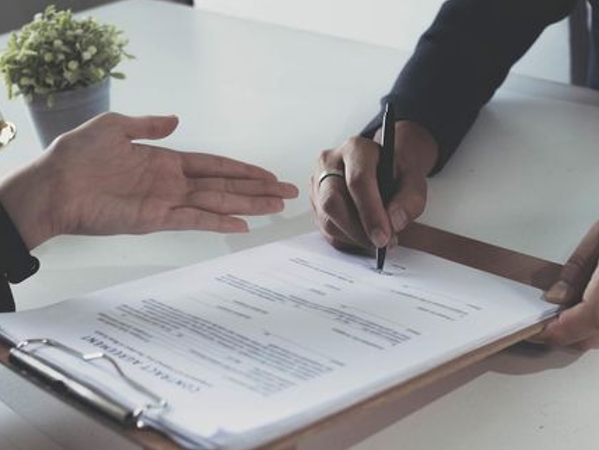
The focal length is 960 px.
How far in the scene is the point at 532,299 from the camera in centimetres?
85

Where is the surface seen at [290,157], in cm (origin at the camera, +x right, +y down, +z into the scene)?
(-1, -9, 131)

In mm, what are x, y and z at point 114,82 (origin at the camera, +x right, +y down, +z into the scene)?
(-326, -251, 1687)

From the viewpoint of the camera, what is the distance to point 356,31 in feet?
7.15

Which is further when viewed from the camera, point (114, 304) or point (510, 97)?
point (510, 97)

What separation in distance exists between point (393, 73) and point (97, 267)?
0.73 metres

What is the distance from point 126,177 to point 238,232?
14cm

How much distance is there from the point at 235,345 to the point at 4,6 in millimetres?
3049

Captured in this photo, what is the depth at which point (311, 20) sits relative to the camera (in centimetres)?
229

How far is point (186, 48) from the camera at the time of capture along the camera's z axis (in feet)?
6.01

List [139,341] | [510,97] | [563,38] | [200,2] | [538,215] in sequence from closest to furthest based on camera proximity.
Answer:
[139,341]
[538,215]
[510,97]
[563,38]
[200,2]

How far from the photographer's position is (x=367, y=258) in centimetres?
96

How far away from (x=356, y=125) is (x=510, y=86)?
0.91 ft

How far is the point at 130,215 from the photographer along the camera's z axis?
1.05 meters

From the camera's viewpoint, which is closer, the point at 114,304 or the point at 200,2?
the point at 114,304

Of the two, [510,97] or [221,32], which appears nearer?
[510,97]

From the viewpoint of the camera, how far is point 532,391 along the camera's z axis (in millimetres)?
798

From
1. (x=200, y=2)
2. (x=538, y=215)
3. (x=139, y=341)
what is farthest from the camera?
(x=200, y=2)

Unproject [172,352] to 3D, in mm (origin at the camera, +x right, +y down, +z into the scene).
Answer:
(-99, 99, 748)

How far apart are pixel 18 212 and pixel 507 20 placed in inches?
29.9

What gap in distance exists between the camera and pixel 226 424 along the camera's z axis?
0.63m

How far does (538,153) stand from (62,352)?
0.74m

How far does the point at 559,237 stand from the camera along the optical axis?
1.04 m
